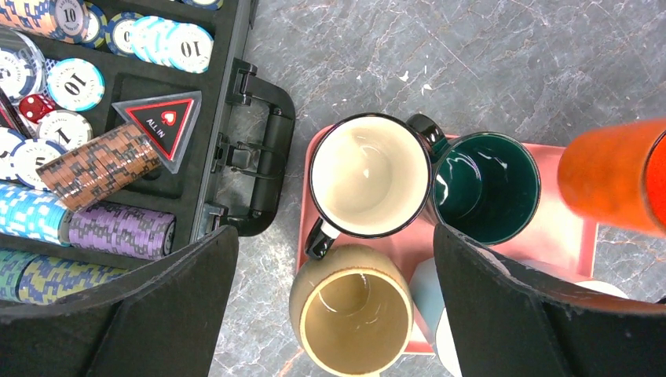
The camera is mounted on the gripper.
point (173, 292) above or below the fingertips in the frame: below
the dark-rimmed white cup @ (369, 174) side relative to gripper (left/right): right
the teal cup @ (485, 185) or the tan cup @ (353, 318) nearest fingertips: the tan cup
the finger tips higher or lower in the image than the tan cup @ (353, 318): higher
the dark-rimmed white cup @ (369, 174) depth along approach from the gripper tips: 14 centimetres
